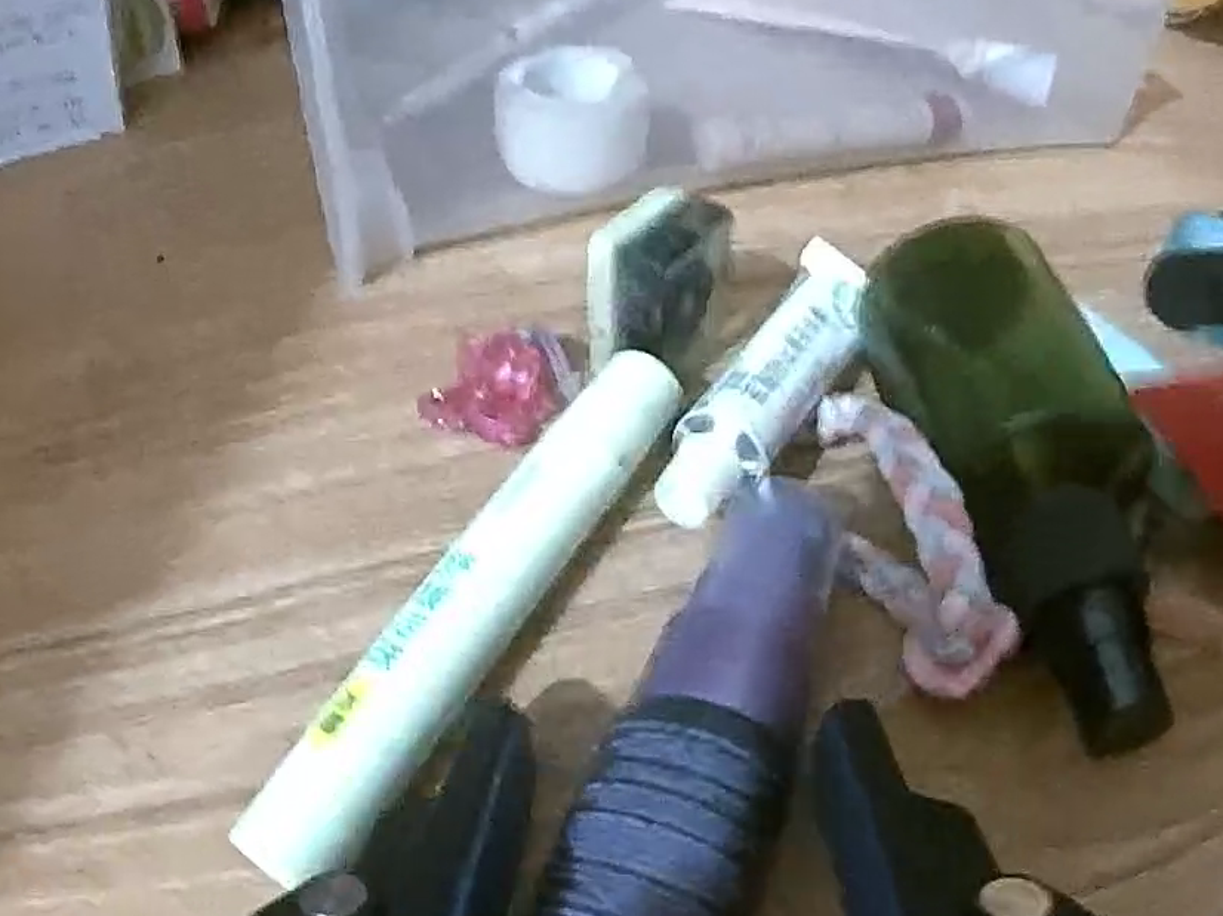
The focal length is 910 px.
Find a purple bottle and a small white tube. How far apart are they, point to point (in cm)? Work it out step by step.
Purple bottle: at (678, 727), depth ≈ 10.9 cm
Small white tube: at (767, 386), depth ≈ 15.0 cm
Difference across the image ≈ 4.9 cm
Depth difference = 15.0 − 10.9 = 4.1 cm
Total distance = √(difference across the image² + depth difference²) = √(4.9² + 4.1²) = 6.4 cm
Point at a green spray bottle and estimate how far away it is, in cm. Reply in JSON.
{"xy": [1004, 386], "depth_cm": 13.0}
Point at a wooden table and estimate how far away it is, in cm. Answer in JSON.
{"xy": [12, 608], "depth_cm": 13.7}
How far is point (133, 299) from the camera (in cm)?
19.3
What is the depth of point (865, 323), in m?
0.159
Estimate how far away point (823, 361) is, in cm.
16.3
